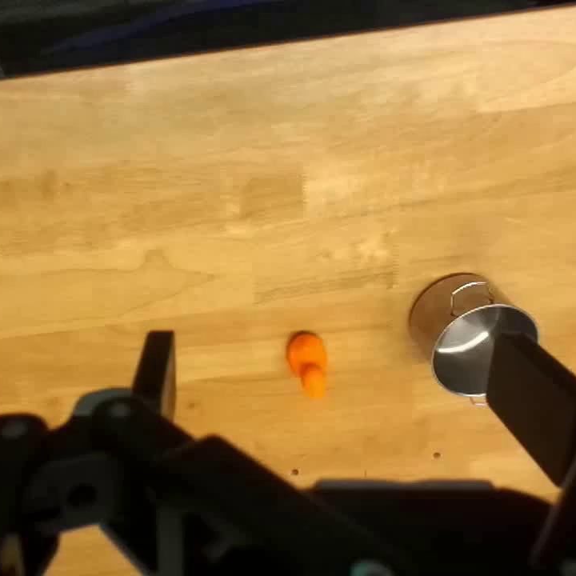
Measured along its longest side, the duck is about 0.06 m.
A gripper closing on the duck needs an opening of about 0.04 m.
The actual distance between the duck near [307, 360] and the pot near [439, 312] is close to 0.13 m.
From where the picture was taken, the pot is about 0.53 m away.
The photo places the duck at a depth of 0.56 m.
